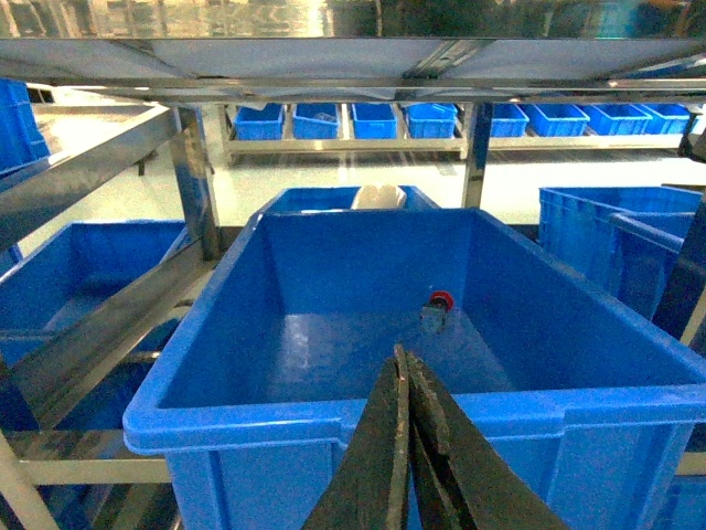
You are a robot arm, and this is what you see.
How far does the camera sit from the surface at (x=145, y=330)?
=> ~0.761 m.
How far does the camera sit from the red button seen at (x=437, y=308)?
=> ~0.683 m.
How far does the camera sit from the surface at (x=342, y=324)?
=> ~0.706 m.
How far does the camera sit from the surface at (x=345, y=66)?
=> ~0.427 m.
